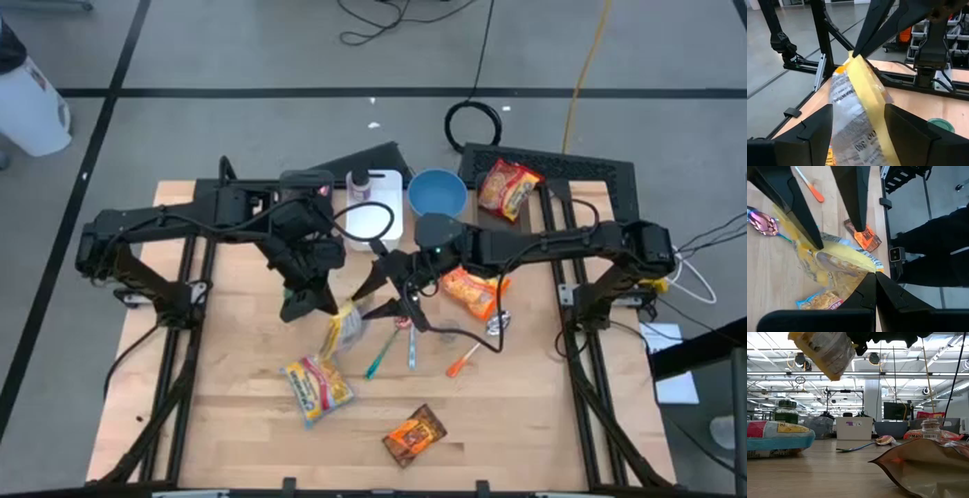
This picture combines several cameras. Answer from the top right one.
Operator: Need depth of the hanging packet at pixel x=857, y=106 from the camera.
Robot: 4.4 inches
